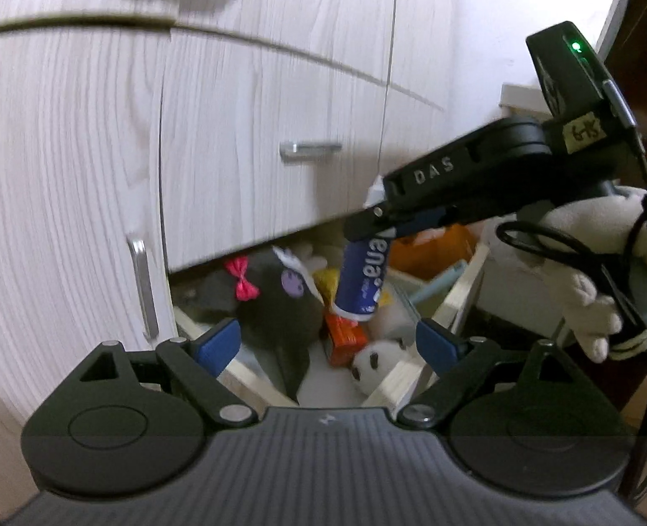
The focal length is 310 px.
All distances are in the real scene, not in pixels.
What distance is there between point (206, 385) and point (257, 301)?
0.292 m

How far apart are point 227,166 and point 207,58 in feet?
0.318

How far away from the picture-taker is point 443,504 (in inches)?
1.42

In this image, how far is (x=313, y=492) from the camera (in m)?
0.041

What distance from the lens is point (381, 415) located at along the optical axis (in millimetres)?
63

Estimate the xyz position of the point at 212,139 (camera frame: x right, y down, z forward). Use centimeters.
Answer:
(-9.1, -10.1, 23.1)

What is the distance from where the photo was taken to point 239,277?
356 millimetres

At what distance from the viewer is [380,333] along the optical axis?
40.9cm

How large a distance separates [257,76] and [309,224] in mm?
183

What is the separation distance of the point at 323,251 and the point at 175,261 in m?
0.332

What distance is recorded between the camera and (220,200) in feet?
0.847

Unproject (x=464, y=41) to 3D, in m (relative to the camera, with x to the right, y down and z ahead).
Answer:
(0.390, -0.611, 0.638)

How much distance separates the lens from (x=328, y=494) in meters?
0.041

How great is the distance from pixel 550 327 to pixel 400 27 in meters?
0.553

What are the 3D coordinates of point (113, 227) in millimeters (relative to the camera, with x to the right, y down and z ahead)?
(-151, -24, 187)

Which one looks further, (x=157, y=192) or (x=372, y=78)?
(x=372, y=78)

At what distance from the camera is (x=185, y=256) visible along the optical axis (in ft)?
0.810

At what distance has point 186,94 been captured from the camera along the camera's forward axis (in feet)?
0.645

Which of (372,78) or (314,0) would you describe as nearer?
(314,0)

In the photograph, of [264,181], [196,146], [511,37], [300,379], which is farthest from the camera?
[511,37]

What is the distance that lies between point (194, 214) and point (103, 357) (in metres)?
0.183

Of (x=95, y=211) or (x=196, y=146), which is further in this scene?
(x=196, y=146)

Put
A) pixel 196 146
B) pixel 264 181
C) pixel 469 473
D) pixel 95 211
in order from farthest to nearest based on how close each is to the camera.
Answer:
pixel 264 181 → pixel 196 146 → pixel 95 211 → pixel 469 473
